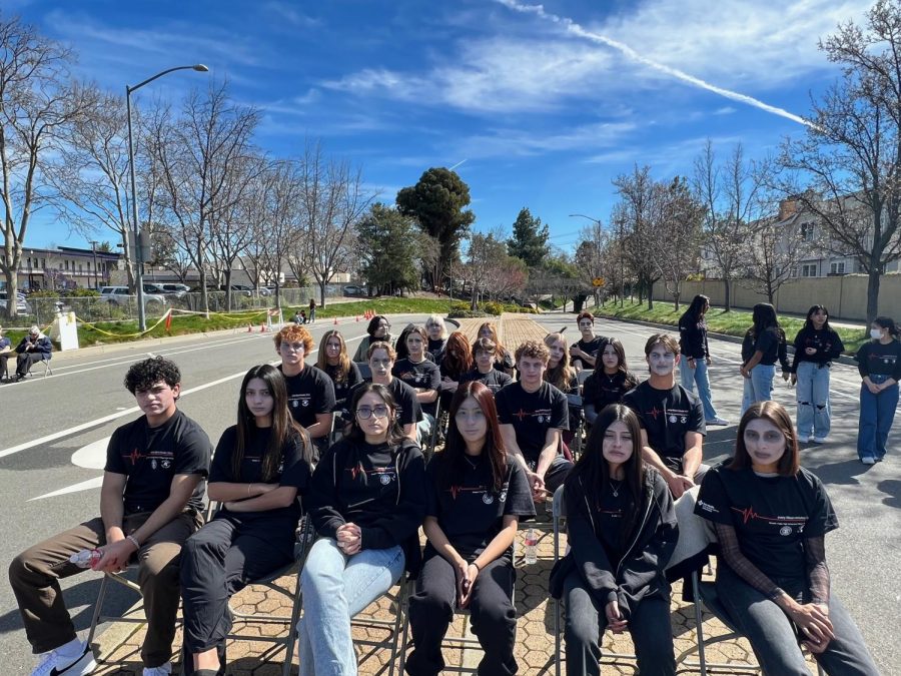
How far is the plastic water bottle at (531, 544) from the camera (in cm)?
409.0
